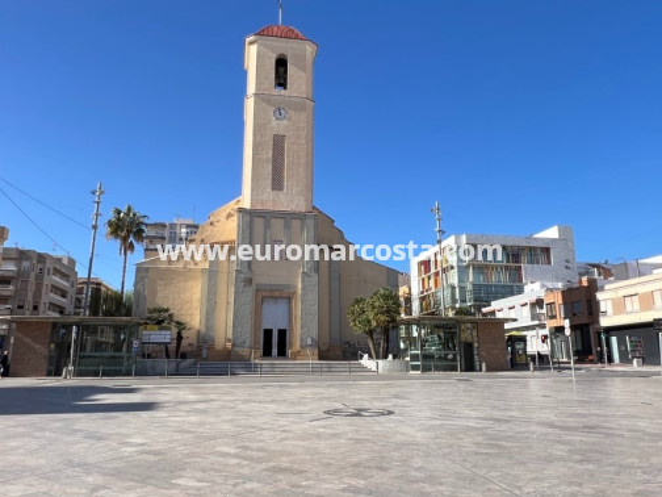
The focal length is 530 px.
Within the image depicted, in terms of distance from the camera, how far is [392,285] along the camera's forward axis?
46827 mm

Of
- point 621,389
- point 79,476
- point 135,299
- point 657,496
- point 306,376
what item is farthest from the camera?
point 135,299

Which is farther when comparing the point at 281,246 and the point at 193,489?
the point at 281,246

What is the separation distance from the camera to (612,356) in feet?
157

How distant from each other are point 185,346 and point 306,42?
26.7 metres

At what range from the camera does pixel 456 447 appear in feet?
25.2

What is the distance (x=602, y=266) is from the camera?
254 feet

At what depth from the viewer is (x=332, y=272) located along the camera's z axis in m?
43.1

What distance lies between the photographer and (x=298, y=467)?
21.3 ft

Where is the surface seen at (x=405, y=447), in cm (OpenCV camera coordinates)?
(109, 291, 772)

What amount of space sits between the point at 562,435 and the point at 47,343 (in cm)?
2997

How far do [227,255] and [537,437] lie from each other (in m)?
35.2

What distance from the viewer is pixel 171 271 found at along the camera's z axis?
134 feet

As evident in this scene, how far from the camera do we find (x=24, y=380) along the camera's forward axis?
88.4 ft

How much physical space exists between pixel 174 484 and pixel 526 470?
4036 mm

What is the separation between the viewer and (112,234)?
4835 centimetres

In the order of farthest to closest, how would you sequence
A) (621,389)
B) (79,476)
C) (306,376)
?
(306,376), (621,389), (79,476)

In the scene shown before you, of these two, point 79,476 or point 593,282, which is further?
point 593,282

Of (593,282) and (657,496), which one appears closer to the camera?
(657,496)

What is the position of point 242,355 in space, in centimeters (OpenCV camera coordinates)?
(-642, 774, 3811)

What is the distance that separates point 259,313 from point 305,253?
5.92 meters

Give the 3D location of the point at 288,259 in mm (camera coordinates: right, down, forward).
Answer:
(-3352, 872, 41304)

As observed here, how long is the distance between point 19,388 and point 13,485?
18080mm
